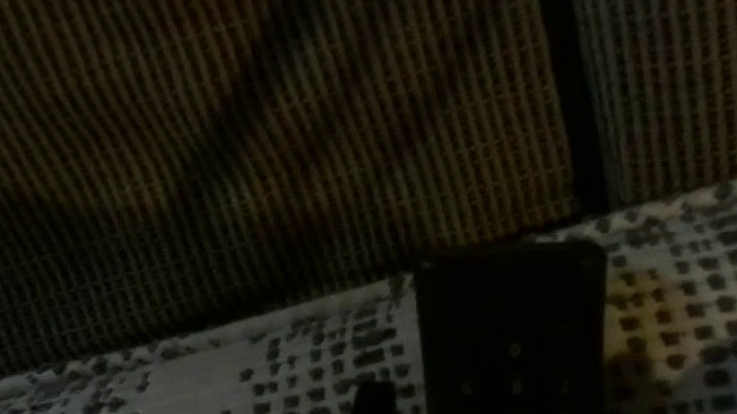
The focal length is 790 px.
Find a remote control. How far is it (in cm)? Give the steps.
Pixel: (513, 334)
Edges: (422, 359), (603, 343)
Span in the image = √((603 − 422)² + (359 − 343)²) = 182 px
Real span ≈ 4.7 cm
Distance from the camera = focal length × real span / span in the image = 790 × 4.7 / 182 = 20.4 cm
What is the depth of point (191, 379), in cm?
26.1
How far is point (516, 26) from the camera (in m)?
0.26
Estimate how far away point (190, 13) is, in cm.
26.0
